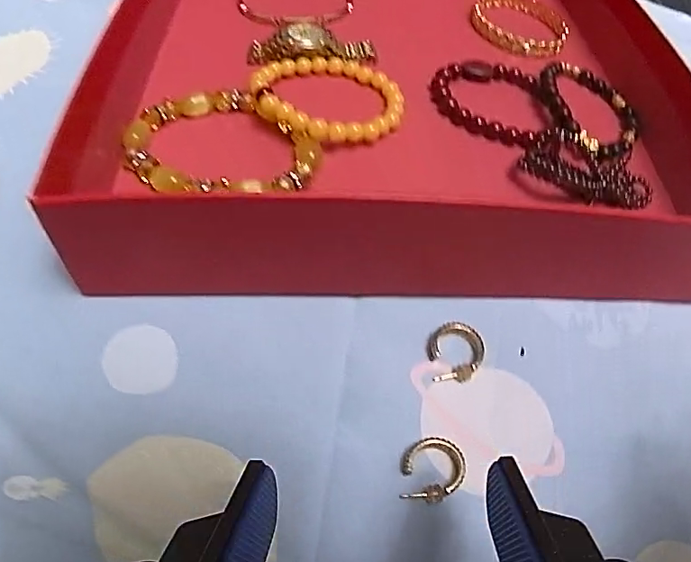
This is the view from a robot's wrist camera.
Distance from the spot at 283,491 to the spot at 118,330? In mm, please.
The distance is about 72 mm.
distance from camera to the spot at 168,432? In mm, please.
The camera is 148 mm from the spot at 168,432.
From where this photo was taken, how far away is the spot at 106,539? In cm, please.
The camera is 12.9 cm from the spot at 106,539.
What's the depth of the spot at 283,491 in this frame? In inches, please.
I'd say 5.6 in.
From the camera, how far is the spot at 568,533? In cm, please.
Estimated at 8.6 cm.
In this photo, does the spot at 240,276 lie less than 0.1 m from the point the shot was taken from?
No.
